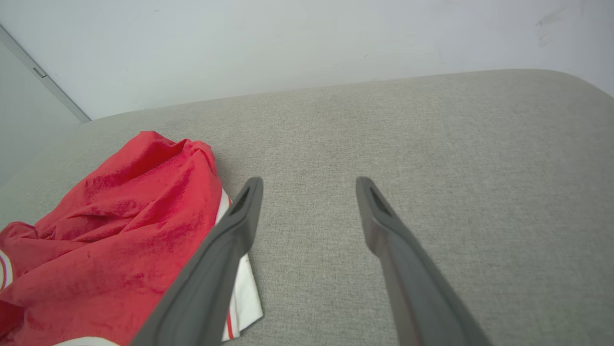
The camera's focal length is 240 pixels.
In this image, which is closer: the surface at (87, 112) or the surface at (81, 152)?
the surface at (81, 152)

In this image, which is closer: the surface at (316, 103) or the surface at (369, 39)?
the surface at (316, 103)

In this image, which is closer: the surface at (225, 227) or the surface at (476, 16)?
the surface at (225, 227)

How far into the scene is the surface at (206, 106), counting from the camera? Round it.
approx. 0.47 metres

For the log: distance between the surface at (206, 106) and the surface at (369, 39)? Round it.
approx. 0.38 metres

